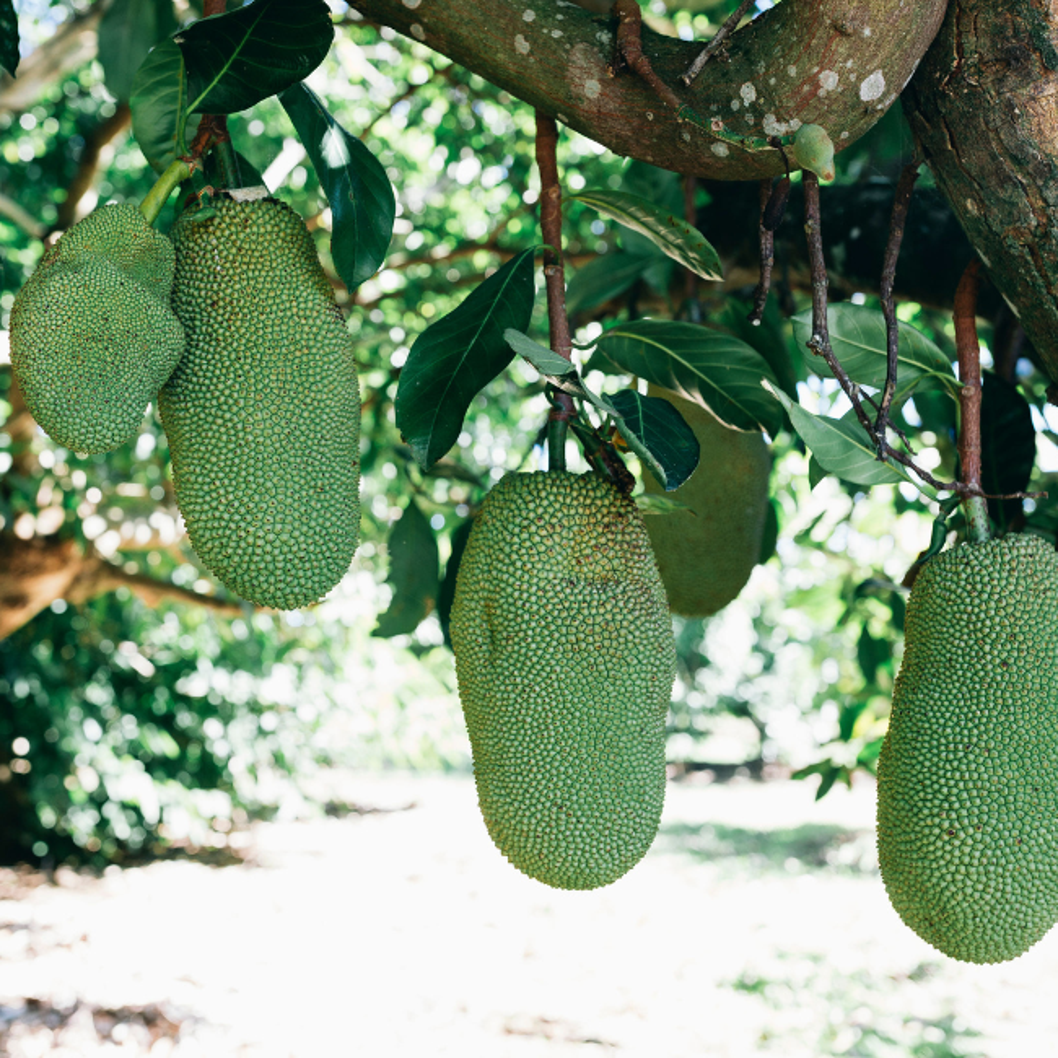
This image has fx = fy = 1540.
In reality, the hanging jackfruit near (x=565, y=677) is 0.16 m wide.
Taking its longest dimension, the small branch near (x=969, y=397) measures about 0.22 m.
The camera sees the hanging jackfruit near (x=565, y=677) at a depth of 1.14 m.
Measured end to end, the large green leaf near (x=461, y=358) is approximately 0.19 m.
